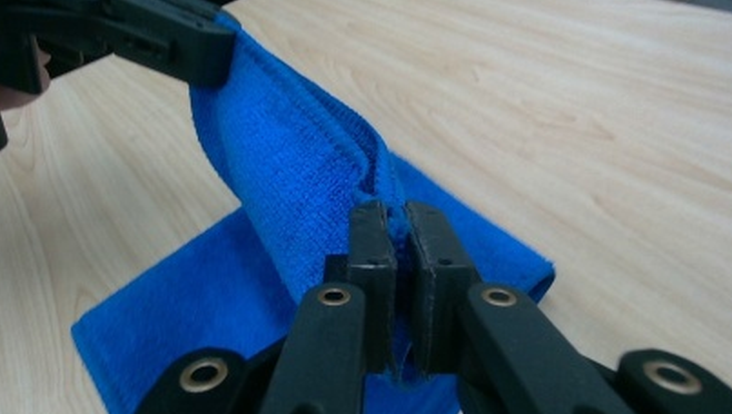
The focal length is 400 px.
In terms of depth, which comes first from the camera: pixel (411,13) or pixel (358,167)?
a) pixel (411,13)
b) pixel (358,167)
b
In terms of depth, which comes first from the camera: pixel (249,147) or pixel (151,238)?
a) pixel (249,147)
b) pixel (151,238)
a
In terms of depth, which comes first from the camera: pixel (540,335) or pixel (569,78)?
a) pixel (540,335)
b) pixel (569,78)
a
